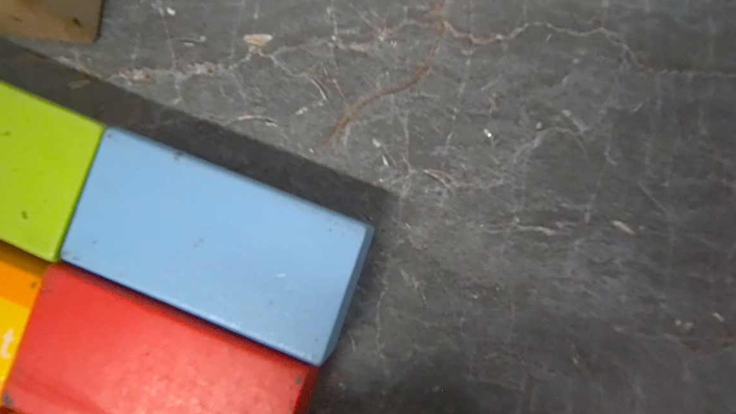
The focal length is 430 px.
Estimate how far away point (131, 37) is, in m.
0.108
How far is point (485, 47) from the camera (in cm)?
10.2
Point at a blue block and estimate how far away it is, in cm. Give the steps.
Location: (241, 254)
Opposite edges: (82, 194), (351, 299)
Size in pixels = √((351 - 82)² + (299 - 194)²) = 289 px
Physical size ≈ 6.1 cm
Distance from the camera = focal length · physical size / size in pixels = 430 · 6.1 / 289 = 9.1 cm
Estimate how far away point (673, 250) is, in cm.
9.7
